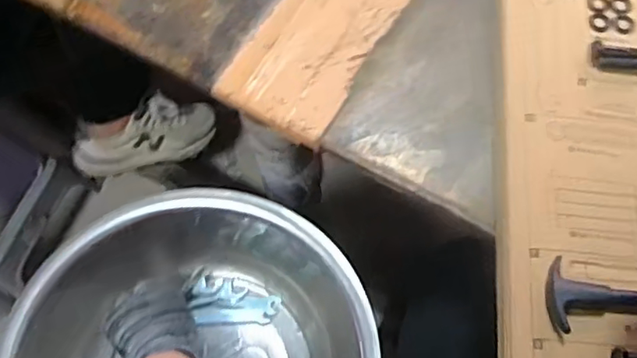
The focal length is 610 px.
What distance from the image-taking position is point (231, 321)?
68.8 centimetres

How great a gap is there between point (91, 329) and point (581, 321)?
0.50 meters

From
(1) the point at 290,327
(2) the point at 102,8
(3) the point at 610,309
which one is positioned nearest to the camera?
(3) the point at 610,309

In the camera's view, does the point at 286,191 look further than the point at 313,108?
Yes

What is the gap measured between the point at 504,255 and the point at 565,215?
58mm

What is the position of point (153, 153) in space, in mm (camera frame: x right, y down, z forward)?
(-304, -45, 1169)

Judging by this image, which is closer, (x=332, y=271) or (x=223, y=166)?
(x=332, y=271)

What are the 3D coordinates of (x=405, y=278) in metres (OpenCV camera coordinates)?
(0.098, 0.112, 0.673)

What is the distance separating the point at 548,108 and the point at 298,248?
11.16 inches

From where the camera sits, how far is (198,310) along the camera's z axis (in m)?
0.69

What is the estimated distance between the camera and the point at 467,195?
50.3 centimetres

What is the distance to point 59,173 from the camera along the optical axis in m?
1.27

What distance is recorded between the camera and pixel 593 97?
19.80 inches

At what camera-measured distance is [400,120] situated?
20.89 inches

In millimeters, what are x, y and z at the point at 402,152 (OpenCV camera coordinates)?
(73, -22, 518)

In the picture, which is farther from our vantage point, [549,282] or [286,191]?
[286,191]

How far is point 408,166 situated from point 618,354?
215mm

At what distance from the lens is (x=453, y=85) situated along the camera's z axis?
1.778 ft

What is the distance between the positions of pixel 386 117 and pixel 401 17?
0.359 ft

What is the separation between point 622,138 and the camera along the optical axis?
48.8cm

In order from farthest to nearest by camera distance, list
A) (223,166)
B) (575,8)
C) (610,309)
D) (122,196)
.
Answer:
1. (122,196)
2. (223,166)
3. (575,8)
4. (610,309)

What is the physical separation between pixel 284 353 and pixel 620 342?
14.56 inches

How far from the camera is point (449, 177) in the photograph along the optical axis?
1.670 feet
